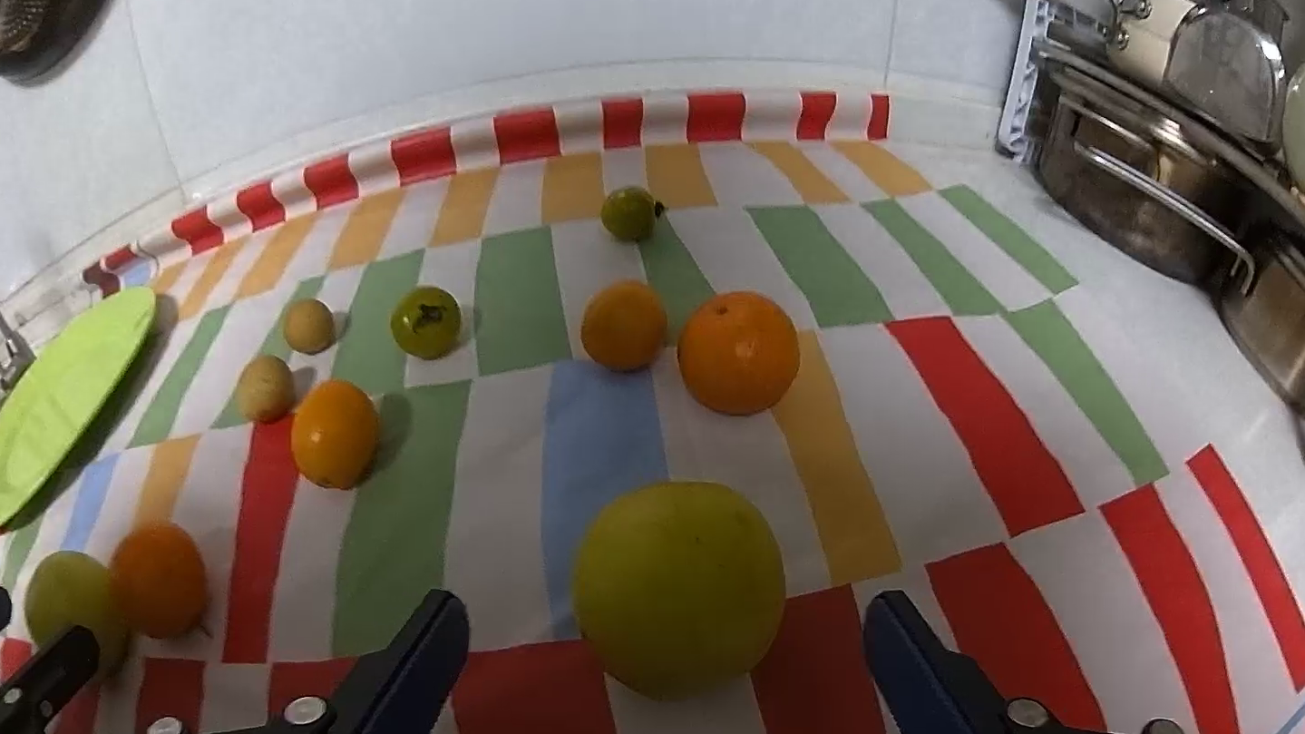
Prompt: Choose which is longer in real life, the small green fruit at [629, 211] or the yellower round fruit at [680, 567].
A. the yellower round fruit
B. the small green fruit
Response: A. the yellower round fruit

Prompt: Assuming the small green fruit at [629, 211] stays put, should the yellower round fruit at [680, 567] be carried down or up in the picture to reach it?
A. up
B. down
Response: A. up

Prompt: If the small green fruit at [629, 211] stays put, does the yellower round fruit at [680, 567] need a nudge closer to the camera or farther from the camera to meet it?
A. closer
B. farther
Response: B. farther

